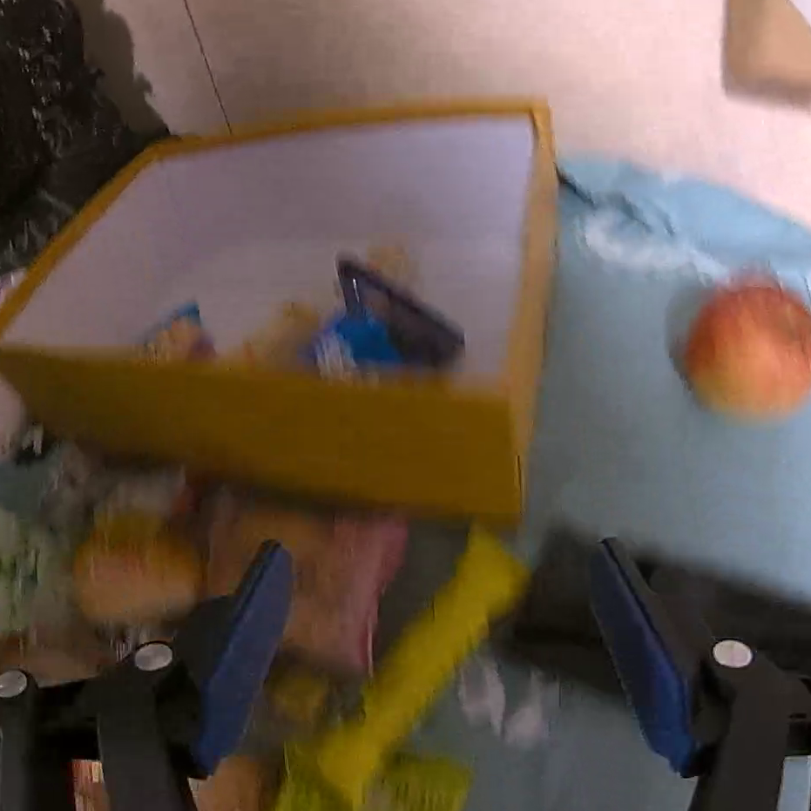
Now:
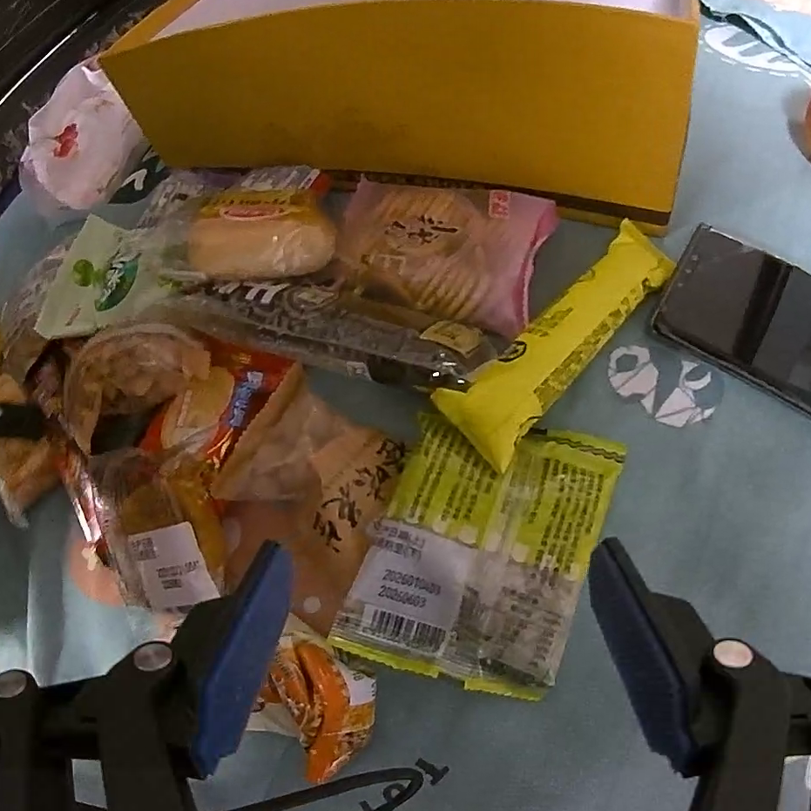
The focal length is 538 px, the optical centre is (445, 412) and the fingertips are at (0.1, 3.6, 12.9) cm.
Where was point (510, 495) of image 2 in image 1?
out of view
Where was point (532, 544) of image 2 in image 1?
out of view
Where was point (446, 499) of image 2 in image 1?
out of view
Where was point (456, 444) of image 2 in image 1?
[316, 784]
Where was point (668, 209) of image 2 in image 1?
[518, 511]
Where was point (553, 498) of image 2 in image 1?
out of view
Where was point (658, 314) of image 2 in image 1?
[508, 626]
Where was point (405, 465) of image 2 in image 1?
[277, 798]
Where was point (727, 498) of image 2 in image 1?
[571, 808]
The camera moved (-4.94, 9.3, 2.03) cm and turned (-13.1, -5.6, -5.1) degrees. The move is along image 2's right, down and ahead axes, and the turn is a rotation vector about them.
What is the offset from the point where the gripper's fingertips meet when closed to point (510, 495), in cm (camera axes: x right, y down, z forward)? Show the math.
In image 1: out of view, so can't triangulate
Depth by eye ≈ 18.5 cm
Right of the camera = (x − centre x) × depth / focal length = (510 − 445) × 18.5 / 538 = 2.2 cm
Down from the camera = (y − centre y) × depth / focal length = (495 − 412) × 18.5 / 538 = 2.9 cm
From the fingertips = (right, down, depth) − fingertips = (2.2, 2.9, 18.5) − (0.1, 3.6, 12.9) = (2.1, -0.7, 5.6) cm
Between the fingers? no
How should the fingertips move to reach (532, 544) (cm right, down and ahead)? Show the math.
In image 1: out of view, so can't triangulate
Depth by eye ≈ 18.0 cm
Right of the camera ≈ 3.0 cm
Down from the camera ≈ 4.6 cm
From the fingertips = (right, down, depth) − fingertips = (3.0, 4.6, 18.0) − (0.1, 3.6, 12.9) = (2.9, 1.0, 5.1) cm
Between the fingers? no
